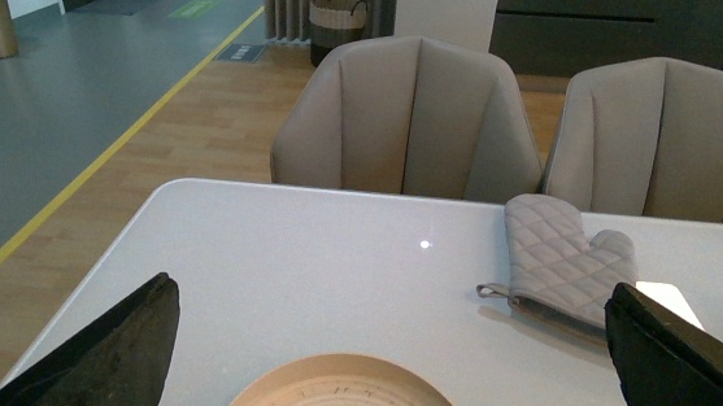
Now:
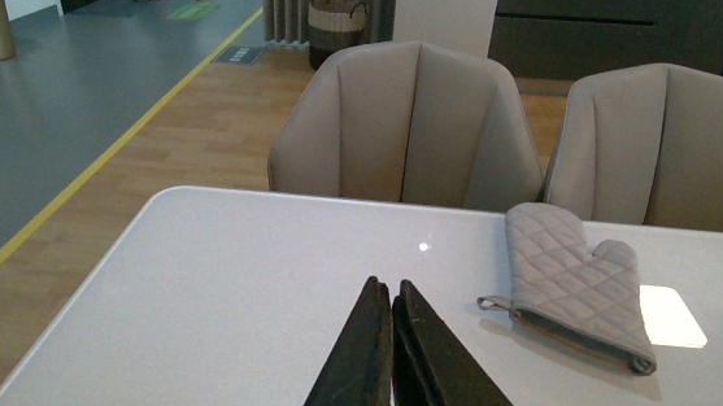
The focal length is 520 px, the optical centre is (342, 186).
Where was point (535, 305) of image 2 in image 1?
[533, 292]
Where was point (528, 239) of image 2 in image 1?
[527, 229]
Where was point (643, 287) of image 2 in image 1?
[639, 275]
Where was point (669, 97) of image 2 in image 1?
[667, 91]
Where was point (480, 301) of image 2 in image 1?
[480, 289]
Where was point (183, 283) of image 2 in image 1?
[188, 272]
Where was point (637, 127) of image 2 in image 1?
[636, 120]
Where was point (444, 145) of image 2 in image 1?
[444, 139]
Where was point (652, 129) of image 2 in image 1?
[650, 122]
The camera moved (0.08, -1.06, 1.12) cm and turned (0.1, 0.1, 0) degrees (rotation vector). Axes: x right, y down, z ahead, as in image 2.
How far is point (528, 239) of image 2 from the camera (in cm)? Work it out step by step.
Same point in image 1: (527, 229)
Lens distortion: small
Corrected for the turn = (527, 229) rotated by (-0.1, -0.1, 0) degrees = (526, 230)
Shift in y = 230 − 239 = -9 px, too small to triangulate
Depth ≈ 66.6 cm
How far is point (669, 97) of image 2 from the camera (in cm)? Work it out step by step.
Same point in image 1: (667, 91)
Lens distortion: small
Corrected for the turn = (667, 91) rotated by (-0.1, -0.1, 0) degrees = (666, 92)
Shift in y = 92 − 97 = -5 px, too small to triangulate
Depth ≈ 84.9 cm
